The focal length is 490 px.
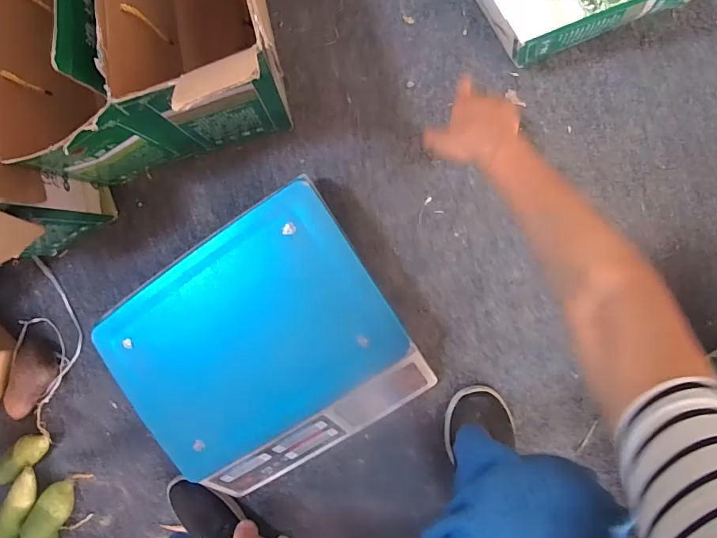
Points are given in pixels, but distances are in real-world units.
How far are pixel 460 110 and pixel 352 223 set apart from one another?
0.690 feet

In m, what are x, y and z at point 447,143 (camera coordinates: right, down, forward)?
(0.091, -0.131, 0.491)

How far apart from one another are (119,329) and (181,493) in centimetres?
26.9

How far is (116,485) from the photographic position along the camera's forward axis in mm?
649

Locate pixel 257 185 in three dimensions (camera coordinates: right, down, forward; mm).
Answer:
(-133, -110, 629)

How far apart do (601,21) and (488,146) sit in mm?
275

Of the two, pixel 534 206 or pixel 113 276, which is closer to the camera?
pixel 534 206

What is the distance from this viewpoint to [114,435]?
650 mm

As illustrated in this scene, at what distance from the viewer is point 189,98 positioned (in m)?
0.29

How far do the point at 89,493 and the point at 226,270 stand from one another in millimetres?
488

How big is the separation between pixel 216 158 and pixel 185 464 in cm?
39.9

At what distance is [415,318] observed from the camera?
2.061 ft

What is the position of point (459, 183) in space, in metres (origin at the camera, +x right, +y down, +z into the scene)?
(0.132, -0.113, 0.625)

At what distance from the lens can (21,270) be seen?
63.6cm

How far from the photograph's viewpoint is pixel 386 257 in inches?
24.52

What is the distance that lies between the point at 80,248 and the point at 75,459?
1.102ft

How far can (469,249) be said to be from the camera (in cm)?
62.7

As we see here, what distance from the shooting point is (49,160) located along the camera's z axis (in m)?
0.47

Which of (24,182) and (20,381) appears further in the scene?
(20,381)

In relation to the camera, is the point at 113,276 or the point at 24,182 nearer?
the point at 24,182

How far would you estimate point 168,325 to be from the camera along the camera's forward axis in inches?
21.07
